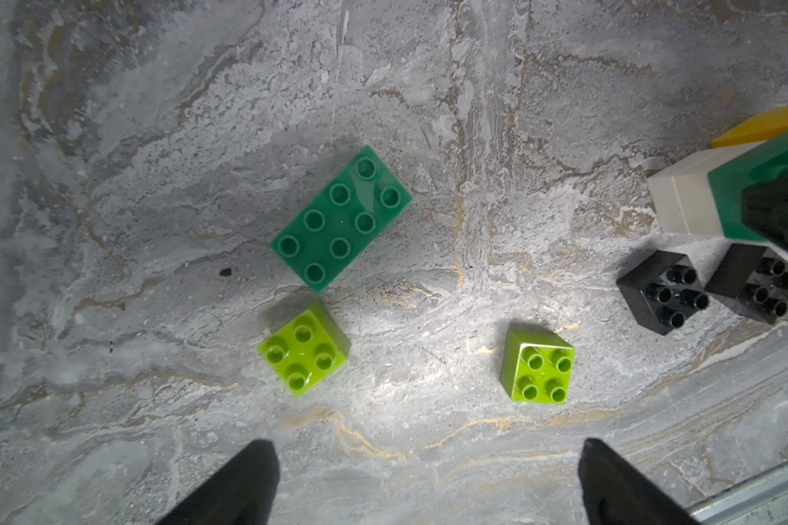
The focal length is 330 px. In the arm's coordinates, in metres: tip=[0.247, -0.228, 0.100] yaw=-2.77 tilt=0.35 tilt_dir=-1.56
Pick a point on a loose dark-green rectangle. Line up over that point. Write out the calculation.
Loose dark-green rectangle: at (341, 218)
Spot straight below the gripper: (409, 347)
Gap right in the image ≈ -0.032 m
Gap up in the image ≈ 0.067 m
Image right, in the arm's axes = (cos(yaw), sin(yaw)) = (cos(-2.77), sin(-2.77)) = (-0.932, -0.363)
Image up, in the arm's axes = (-sin(yaw), cos(yaw)) = (0.363, -0.932)
Move = gap right * image right + gap up * image up = -0.032 * (-0.932, -0.363) + 0.067 * (0.363, -0.932) = (0.054, -0.051) m
Goal = tip + move = (0.247, -0.228) + (0.054, -0.051) = (0.301, -0.279) m
Distance to move = sqrt(0.054^2 + (-0.051)^2) = 0.074 m
Lined up before the move (within 0.02 m)? 0.074 >= 0.02, so no
